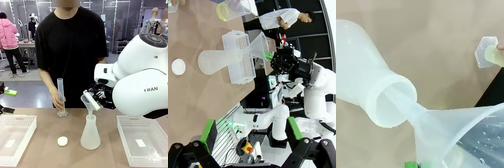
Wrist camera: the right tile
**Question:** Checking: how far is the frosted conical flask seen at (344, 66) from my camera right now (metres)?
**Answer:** It's roughly 0.251 m from the lens.

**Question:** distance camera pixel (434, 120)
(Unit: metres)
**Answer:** It's about 0.150 m away.

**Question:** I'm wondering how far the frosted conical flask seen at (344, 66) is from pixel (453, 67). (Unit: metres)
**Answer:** roughly 0.276 m

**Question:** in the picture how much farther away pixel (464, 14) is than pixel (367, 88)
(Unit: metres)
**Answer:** It's 0.245 m deeper.

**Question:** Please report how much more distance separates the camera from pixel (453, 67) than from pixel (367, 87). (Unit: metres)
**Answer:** I'd say 0.275 m.

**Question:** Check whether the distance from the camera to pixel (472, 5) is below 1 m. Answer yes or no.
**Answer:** yes

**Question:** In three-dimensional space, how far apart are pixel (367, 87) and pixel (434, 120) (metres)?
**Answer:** Close to 0.086 m.

